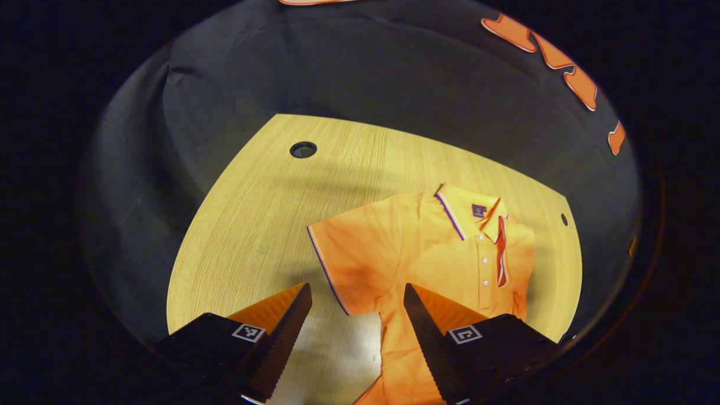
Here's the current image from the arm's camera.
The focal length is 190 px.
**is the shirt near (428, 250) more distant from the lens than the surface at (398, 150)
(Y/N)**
N

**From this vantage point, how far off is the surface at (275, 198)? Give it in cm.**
around 28.9 cm

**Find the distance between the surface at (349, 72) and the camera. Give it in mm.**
around 296 mm

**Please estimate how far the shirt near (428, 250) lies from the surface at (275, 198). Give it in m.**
around 0.262 m

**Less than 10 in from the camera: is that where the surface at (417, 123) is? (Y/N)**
N

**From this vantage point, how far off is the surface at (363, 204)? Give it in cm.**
around 30.4 cm

